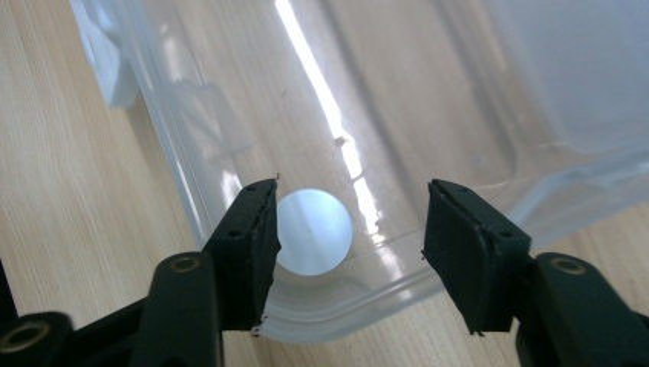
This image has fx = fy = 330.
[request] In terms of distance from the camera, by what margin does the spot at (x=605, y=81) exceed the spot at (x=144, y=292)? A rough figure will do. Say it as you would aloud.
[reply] thirty-one millimetres
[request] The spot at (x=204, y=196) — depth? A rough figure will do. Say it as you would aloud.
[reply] two hundred ten millimetres
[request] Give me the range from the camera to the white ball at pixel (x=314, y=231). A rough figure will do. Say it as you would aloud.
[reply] two hundred seven millimetres
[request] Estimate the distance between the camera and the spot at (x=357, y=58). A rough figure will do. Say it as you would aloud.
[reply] two hundred twenty-six millimetres
